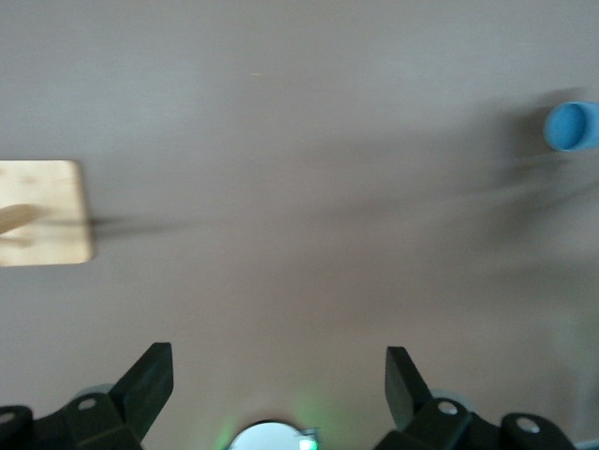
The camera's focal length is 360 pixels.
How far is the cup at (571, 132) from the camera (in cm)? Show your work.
Physical size ~ 7.9 cm
Endpoints: (571, 101), (571, 151)
Size in pixels = 151 - 101 = 50 px
Depth = focal length * physical size / size in pixels = 360 * 7.9 / 50 = 56.9 cm
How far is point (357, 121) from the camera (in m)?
0.578
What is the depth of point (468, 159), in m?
0.622
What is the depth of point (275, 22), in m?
0.521
